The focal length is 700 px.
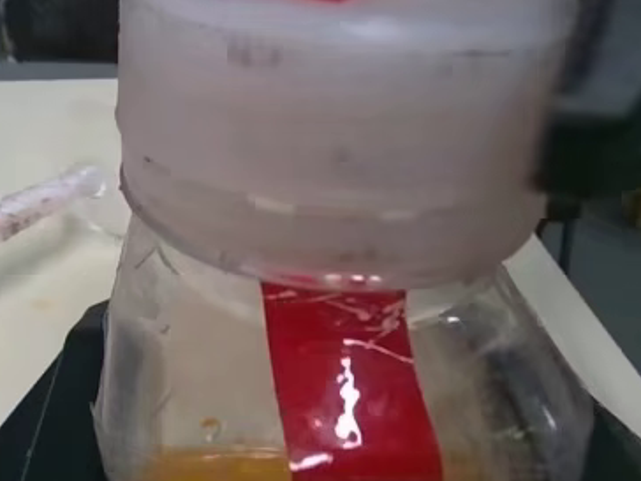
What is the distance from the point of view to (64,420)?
64 mm

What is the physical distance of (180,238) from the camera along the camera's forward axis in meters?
0.060

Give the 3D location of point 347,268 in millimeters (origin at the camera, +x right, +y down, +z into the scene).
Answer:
(2, 2, 58)

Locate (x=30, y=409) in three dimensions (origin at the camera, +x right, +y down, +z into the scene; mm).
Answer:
(-29, 17, 66)

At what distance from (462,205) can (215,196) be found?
0.020 m

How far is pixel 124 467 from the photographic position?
59 mm

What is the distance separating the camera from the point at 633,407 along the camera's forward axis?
25.1 centimetres

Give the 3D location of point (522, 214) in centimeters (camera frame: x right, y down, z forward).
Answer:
(1.7, -0.2, 6.2)

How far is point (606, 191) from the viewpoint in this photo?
5.7 centimetres

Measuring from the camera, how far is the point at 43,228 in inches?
12.57

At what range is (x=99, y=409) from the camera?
0.211ft

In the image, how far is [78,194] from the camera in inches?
11.80

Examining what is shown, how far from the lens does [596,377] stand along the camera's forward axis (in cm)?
26.5

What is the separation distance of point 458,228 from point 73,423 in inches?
1.56
